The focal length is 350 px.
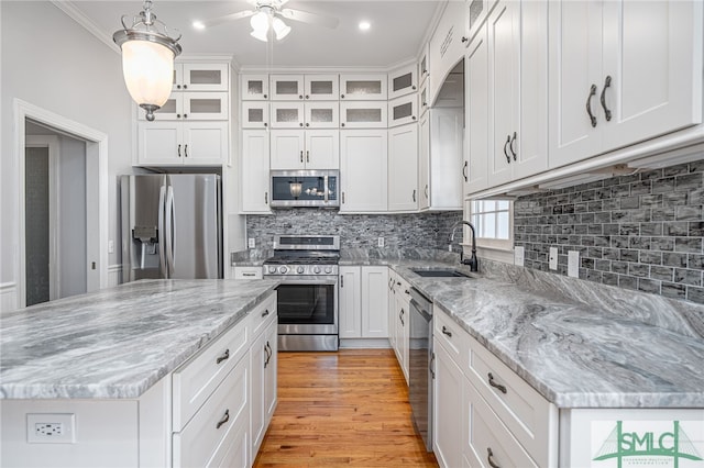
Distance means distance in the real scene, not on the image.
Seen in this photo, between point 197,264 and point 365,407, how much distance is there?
2.05 metres

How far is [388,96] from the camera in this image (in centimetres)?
385

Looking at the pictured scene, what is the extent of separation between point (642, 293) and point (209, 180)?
330cm

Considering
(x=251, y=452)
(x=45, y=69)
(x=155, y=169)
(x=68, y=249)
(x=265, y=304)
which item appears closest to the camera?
(x=251, y=452)

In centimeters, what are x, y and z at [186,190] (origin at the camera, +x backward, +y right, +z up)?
(-335, -159, 42)

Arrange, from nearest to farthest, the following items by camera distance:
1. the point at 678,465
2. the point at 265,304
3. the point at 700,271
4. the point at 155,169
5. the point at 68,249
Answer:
the point at 678,465 → the point at 700,271 → the point at 265,304 → the point at 68,249 → the point at 155,169

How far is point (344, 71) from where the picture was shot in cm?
385

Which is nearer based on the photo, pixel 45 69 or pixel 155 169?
pixel 45 69

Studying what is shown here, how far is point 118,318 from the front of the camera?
130cm

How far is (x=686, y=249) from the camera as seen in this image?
1.08 meters

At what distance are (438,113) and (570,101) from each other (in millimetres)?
2157

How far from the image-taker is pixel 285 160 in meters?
3.84

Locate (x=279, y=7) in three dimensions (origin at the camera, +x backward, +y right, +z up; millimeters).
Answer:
(-2279, -471, 1485)

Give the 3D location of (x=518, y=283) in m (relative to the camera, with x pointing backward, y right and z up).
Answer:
(-2.07, 0.99, -0.30)

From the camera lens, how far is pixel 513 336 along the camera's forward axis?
1.07m

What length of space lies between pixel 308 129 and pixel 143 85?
237 centimetres

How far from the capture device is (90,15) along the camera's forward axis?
283 centimetres

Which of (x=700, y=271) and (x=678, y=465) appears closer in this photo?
(x=678, y=465)

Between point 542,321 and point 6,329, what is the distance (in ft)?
5.98

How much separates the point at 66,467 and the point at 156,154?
10.9 ft

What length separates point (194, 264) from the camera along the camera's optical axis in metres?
3.36

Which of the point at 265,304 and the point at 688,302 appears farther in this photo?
the point at 265,304

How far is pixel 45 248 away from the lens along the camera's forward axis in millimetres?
3209
